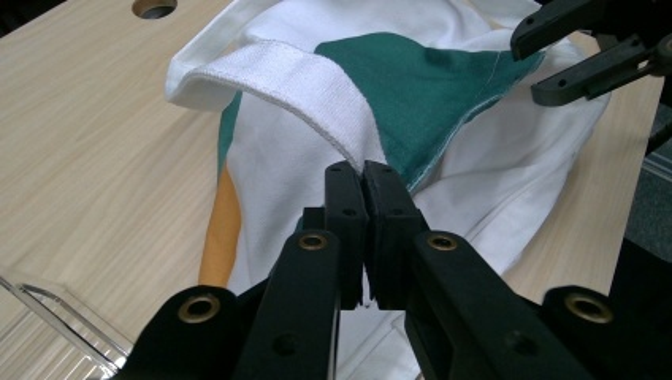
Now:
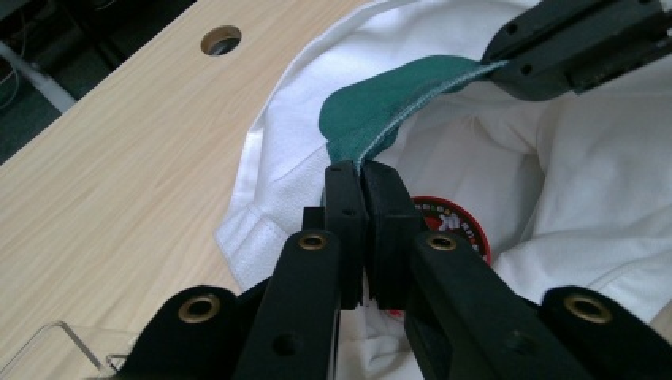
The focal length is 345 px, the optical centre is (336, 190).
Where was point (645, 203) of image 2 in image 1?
[527, 146]
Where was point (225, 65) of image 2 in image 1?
[159, 29]
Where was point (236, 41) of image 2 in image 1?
[171, 9]
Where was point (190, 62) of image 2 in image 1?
[120, 22]
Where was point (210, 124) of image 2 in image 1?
[140, 82]
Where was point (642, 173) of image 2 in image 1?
[524, 121]
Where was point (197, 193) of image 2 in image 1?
[125, 147]
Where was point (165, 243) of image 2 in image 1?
[87, 194]
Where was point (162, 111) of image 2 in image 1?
[86, 68]
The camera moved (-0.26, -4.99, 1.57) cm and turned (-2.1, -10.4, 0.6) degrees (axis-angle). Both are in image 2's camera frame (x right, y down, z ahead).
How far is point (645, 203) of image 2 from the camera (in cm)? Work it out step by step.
Same point in image 1: (527, 146)
Lens distortion: small
Without the rotation = (527, 146) rotated by (2.1, 10.4, -0.6) degrees = (620, 124)
Parallax in y = 124 - 203 = -79 px
Pixels from centre = 124 - 190 = -66 px
Depth = (focal length * move down - pixels from centre * move ahead) / parallax = (345 * (-4.99) - (-66) * 1.57) / (-79) = (-1721.55 - (-103.62)) / (-79) = -1617.93 / (-79) = 20.5 cm
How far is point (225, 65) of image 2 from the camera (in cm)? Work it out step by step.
Same point in image 1: (159, 29)
Lens distortion: small
Without the rotation = (159, 29) rotated by (2.1, 10.4, -0.6) degrees = (228, 27)
Parallax in y = 27 - 65 = -38 px
Pixels from centre = 27 - 190 = -163 px
Depth = (focal length * move down - pixels from centre * move ahead) / parallax = (345 * (-4.99) - (-163) * 1.57) / (-38) = (-1721.55 - (-255.91)) / (-38) = -1465.64 / (-38) = 38.6 cm
